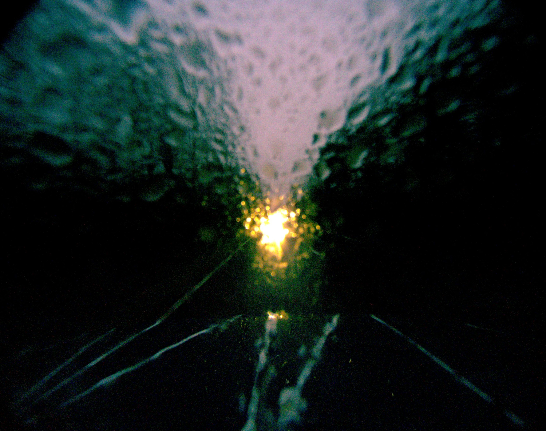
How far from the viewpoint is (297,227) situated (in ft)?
81.7

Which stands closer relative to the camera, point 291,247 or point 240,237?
point 291,247

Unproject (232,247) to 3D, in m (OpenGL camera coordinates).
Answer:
(-2.32, -1.67, -10.70)

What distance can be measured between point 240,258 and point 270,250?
1866 mm

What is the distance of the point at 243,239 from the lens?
46.3ft

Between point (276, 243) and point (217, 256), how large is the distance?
3.76 metres

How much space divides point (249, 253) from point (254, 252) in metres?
0.25

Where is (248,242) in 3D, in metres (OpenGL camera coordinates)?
(-1.61, -1.58, -12.06)

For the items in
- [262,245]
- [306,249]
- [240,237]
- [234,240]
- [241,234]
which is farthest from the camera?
[241,234]

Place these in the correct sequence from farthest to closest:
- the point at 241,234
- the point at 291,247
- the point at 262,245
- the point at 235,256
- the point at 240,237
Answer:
the point at 241,234, the point at 240,237, the point at 262,245, the point at 291,247, the point at 235,256

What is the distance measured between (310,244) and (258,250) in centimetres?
305

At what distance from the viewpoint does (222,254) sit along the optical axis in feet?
28.8

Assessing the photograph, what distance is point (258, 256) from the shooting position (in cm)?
785

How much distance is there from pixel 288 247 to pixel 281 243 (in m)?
1.45

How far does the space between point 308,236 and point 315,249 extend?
545cm

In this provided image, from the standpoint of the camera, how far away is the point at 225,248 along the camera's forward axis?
1065 centimetres

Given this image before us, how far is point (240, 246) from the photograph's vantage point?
10.9 meters

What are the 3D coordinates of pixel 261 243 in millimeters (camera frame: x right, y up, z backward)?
(-711, -1537, -11323)

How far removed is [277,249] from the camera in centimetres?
932

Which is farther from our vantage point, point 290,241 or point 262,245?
point 290,241

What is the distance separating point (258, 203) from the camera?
7734 centimetres

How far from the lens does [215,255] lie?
8.86 m

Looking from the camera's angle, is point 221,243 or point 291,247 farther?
point 221,243
